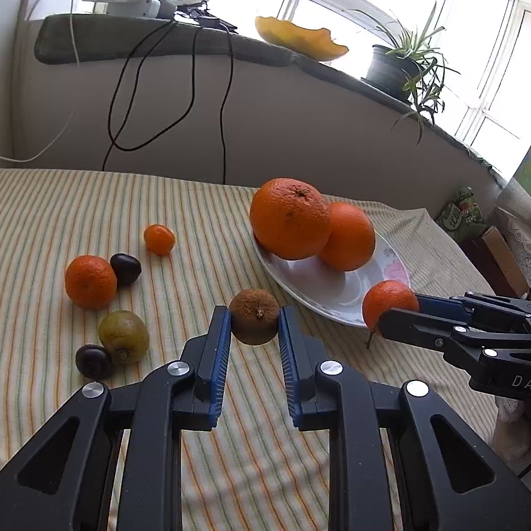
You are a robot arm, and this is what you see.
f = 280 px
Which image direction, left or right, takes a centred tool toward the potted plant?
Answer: Right
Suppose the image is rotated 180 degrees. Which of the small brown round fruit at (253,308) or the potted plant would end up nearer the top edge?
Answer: The small brown round fruit
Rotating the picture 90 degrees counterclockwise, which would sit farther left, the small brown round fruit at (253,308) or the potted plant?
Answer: The potted plant
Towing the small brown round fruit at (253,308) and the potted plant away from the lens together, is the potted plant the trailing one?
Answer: No
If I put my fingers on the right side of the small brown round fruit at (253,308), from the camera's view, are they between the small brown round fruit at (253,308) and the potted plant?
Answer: Yes
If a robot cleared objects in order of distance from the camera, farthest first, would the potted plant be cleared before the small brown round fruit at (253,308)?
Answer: Yes
